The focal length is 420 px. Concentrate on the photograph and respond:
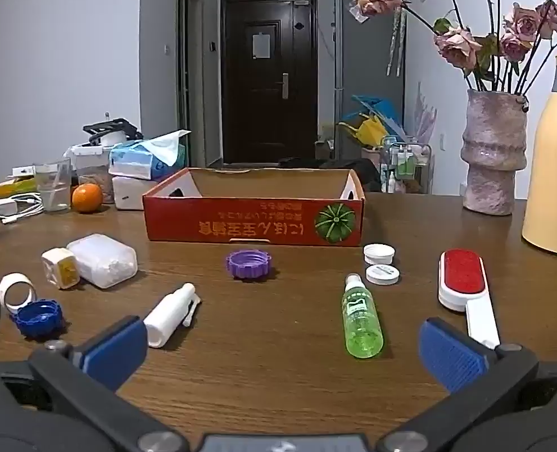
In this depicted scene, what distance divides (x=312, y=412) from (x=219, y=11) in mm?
5193

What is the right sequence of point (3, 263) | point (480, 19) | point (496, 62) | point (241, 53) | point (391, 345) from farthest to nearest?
point (241, 53), point (480, 19), point (496, 62), point (3, 263), point (391, 345)

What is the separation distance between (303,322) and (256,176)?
449 millimetres

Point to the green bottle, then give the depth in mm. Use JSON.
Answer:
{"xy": [362, 319], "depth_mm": 360}

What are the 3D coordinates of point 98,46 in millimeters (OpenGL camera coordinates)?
(-1375, 1359, -2773)

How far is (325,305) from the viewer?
1.459ft

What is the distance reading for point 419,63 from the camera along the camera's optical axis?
8.351 ft

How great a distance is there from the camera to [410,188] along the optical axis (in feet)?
7.652

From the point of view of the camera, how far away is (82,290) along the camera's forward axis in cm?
47.0

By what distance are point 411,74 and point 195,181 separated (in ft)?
8.055

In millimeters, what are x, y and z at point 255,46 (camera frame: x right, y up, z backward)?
(-285, 2164, -4742)

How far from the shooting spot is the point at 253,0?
4543 millimetres

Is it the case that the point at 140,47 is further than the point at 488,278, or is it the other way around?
the point at 140,47

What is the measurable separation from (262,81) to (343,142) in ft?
6.608

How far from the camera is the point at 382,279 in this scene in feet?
1.588

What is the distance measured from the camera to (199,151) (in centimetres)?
436.7

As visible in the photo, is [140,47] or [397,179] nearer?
[397,179]

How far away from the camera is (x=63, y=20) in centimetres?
271.5
